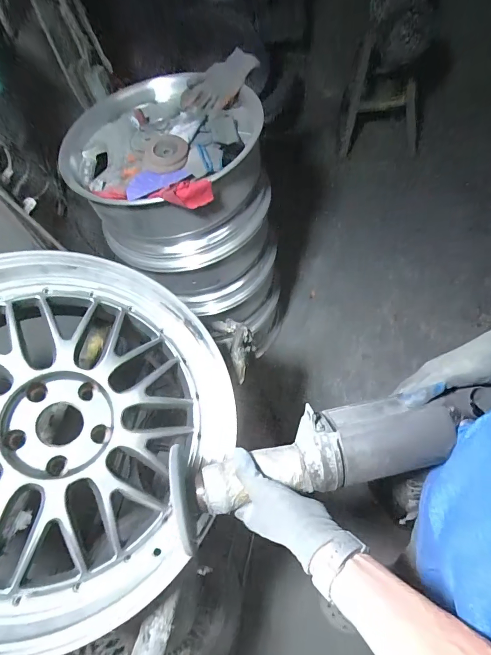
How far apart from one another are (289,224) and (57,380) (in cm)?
143.8

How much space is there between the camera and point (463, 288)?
1478mm

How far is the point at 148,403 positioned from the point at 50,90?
927 millimetres

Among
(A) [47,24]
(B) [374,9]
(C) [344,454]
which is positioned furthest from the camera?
(B) [374,9]

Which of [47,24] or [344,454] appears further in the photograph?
[47,24]

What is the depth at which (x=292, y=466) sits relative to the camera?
46.9 cm

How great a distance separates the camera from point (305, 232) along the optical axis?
1738 mm

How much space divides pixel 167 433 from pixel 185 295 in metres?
0.55

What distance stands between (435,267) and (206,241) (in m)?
1.14

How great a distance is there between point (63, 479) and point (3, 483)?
0.223ft

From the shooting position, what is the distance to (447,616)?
0.981ft

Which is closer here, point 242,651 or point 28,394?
point 28,394

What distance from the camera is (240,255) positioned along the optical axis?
988 mm

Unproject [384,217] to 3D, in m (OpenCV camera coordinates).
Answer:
(0.647, -0.510, 1.632)

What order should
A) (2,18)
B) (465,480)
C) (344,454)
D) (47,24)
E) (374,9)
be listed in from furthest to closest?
(374,9) → (47,24) → (2,18) → (344,454) → (465,480)

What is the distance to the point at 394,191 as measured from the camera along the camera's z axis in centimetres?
169.5

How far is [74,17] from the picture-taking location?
93.0 cm

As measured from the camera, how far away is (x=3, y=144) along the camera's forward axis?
30.10 inches

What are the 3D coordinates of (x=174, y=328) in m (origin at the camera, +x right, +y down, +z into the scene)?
(-0.125, 0.002, 0.616)

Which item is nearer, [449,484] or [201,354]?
[449,484]

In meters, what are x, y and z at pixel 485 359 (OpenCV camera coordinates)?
(0.302, 0.040, 0.440)

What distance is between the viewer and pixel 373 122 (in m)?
1.56

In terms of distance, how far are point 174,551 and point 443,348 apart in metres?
1.26
